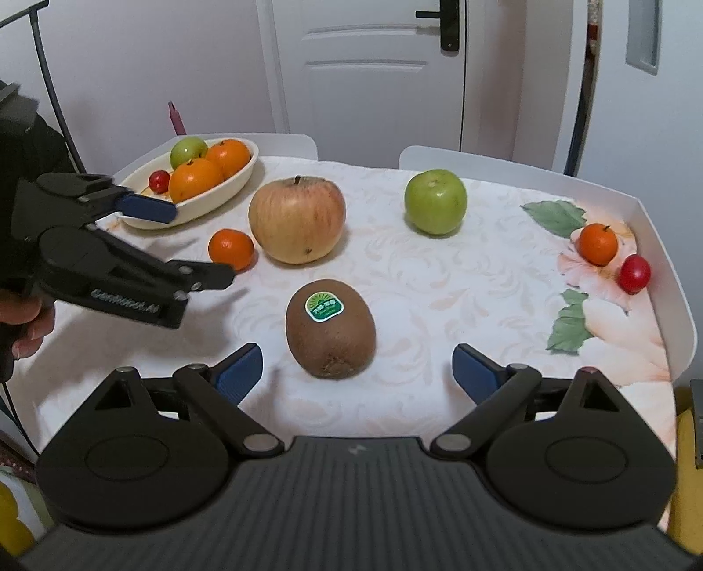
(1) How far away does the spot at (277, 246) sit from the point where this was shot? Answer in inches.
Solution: 8.9 in.
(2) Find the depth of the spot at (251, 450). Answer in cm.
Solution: 5.5 cm.
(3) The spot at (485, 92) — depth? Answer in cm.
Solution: 93.6 cm.
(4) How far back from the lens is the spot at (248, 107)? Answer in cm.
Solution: 117.2 cm.
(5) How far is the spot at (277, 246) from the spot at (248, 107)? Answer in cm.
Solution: 121.4 cm.
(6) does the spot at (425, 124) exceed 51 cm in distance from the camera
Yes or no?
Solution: Yes.
